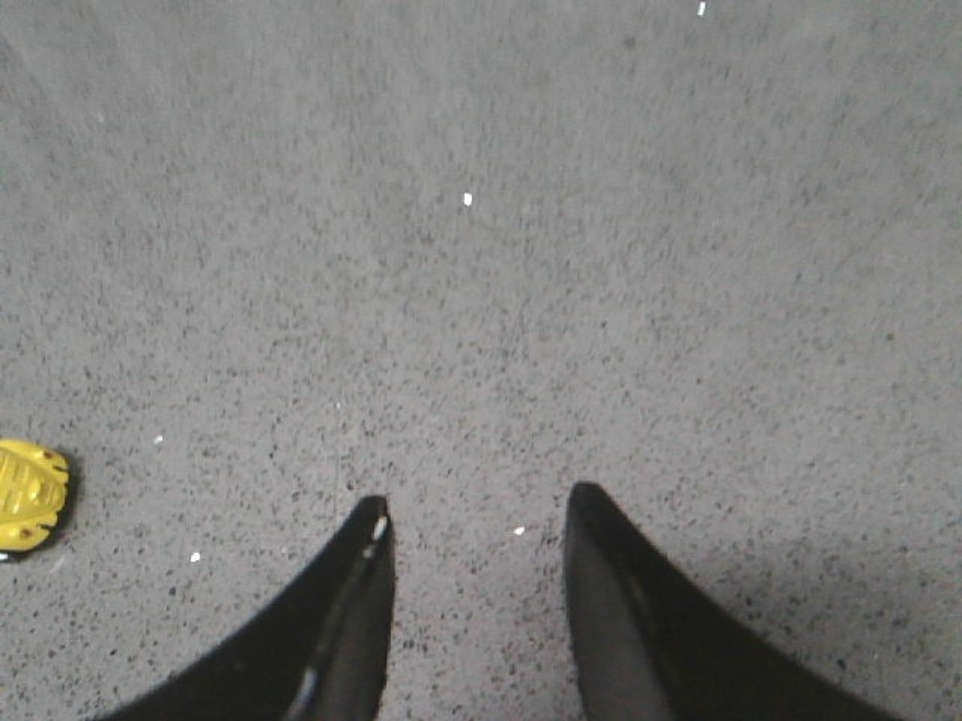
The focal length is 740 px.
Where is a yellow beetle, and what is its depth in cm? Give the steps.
Position in the image: (32, 469)
Edges: (33, 443), (33, 547)
Size in the image = 547 - 443 = 104 px
Actual size ≈ 4.2 cm
Distance from the camera = focal length * actual size / size in the image = 740 * 4.2 / 104 = 29.9 cm
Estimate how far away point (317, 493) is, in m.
0.30
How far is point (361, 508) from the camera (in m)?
0.10
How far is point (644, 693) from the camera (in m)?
0.07
